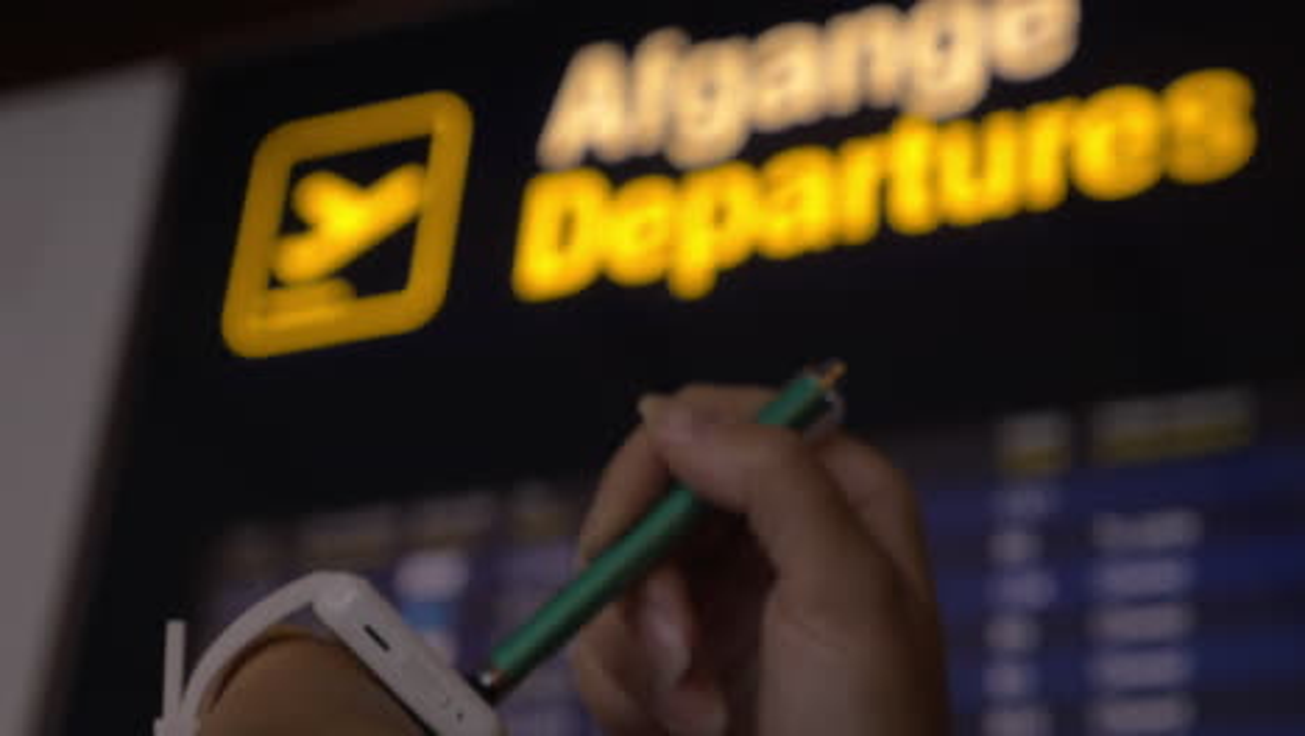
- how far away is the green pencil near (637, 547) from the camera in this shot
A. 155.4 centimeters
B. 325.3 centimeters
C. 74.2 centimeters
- C
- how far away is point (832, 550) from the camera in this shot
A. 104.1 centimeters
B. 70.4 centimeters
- B
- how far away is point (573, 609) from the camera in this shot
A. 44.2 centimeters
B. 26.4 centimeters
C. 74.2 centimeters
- C
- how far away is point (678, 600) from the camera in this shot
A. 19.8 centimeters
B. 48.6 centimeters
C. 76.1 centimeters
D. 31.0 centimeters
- C
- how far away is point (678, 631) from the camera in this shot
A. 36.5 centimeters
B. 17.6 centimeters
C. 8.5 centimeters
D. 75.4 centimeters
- D
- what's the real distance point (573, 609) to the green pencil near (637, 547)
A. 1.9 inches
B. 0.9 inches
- B
